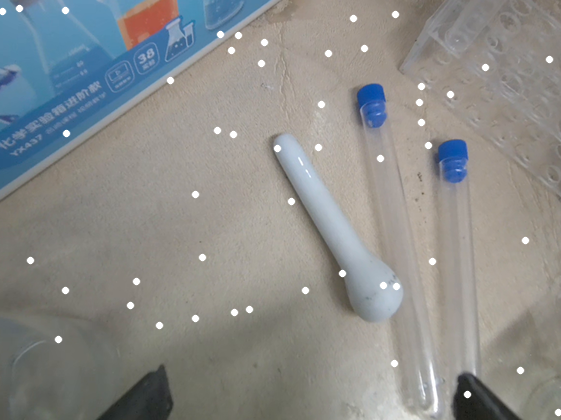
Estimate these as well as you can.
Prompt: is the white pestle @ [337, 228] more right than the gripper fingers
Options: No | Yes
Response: Yes

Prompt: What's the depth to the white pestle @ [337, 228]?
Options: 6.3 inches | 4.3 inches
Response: 6.3 inches

